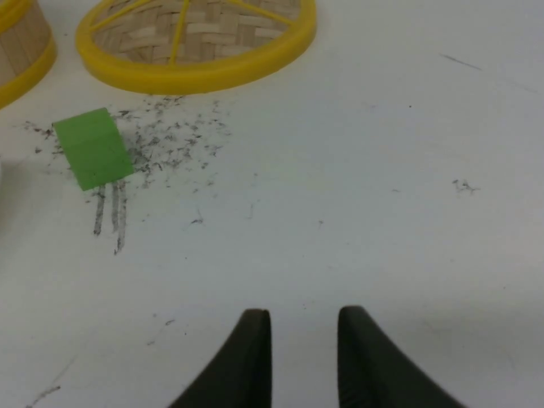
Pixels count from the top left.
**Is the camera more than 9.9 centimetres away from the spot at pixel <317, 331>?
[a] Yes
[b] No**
[a] Yes

